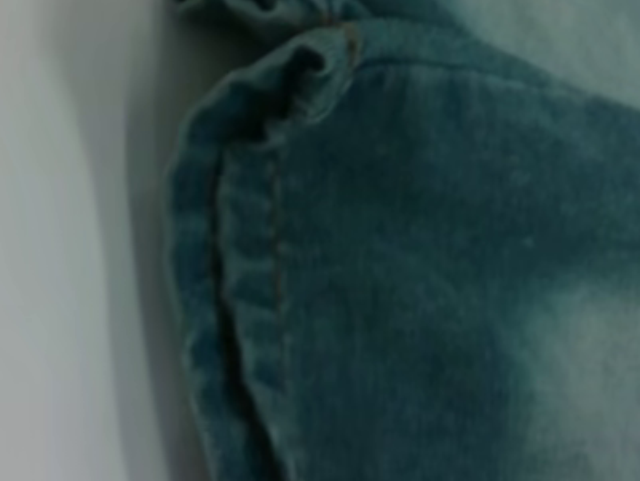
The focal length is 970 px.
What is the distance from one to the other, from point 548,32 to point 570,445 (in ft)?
0.406

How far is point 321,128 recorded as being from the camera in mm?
207

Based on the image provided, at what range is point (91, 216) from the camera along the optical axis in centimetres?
18.1

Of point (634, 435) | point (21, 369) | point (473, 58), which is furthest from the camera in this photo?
point (634, 435)

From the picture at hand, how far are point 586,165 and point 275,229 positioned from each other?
0.092 metres

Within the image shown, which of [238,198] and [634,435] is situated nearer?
[238,198]

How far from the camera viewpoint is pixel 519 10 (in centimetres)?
28.9

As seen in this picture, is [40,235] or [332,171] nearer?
[40,235]

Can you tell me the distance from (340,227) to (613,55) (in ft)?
0.487

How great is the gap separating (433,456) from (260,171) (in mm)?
74

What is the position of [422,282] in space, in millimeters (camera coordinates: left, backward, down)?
(-23, -223, 10)

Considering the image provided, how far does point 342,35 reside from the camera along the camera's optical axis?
182 millimetres

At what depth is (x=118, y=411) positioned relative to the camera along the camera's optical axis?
0.177 meters

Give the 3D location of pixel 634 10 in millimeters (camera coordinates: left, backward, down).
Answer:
(-103, -331, -76)

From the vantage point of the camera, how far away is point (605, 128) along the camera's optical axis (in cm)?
26.4

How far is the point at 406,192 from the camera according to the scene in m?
0.223

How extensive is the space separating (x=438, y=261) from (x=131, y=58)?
0.281ft

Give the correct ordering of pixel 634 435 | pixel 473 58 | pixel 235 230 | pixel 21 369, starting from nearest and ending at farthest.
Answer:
pixel 21 369 < pixel 235 230 < pixel 473 58 < pixel 634 435

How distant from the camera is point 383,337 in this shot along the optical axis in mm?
214

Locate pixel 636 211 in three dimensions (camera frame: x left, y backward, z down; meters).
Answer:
(-0.083, -0.261, -0.007)

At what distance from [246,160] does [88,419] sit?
0.195 feet

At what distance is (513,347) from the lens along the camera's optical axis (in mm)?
237

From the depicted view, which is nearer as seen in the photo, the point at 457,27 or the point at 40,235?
the point at 40,235
